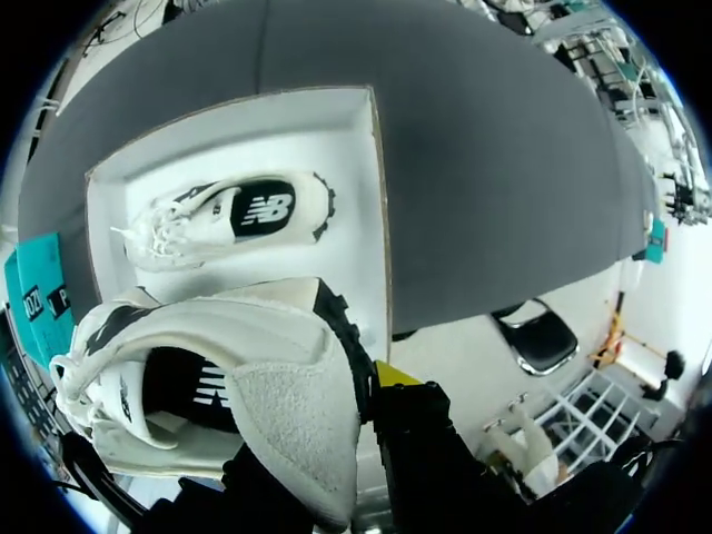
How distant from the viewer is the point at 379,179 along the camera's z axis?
0.639 feet

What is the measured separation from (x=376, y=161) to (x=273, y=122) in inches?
5.68

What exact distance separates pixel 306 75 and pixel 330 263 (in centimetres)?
27.5

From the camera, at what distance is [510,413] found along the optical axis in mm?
1821

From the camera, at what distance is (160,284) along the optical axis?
26.3cm

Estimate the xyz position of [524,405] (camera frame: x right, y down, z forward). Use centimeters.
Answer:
(191.0, 150.8, 185.9)

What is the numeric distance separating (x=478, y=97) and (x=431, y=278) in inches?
13.14

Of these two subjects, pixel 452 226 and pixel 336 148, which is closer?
pixel 336 148

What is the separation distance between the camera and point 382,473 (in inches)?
65.64

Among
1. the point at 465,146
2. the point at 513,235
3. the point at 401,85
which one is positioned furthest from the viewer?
the point at 513,235

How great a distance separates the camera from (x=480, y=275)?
356 mm

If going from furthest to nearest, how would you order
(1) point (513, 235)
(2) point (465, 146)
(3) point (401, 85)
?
1. (1) point (513, 235)
2. (2) point (465, 146)
3. (3) point (401, 85)

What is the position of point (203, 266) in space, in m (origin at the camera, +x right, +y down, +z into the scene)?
(-0.209, -0.010, 0.270)

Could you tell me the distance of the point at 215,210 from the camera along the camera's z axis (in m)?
0.183

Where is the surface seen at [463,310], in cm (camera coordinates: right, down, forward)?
(18.0, 6.3, 36.8)

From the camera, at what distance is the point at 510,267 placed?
1.202ft

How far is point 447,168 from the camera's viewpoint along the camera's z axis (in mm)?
302

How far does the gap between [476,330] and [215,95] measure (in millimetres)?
1652

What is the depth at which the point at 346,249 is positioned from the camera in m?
0.301

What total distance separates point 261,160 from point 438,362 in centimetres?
148.6

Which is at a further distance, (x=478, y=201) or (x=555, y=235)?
(x=555, y=235)

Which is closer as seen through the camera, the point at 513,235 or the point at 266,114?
the point at 266,114

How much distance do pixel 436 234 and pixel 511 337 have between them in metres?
0.346
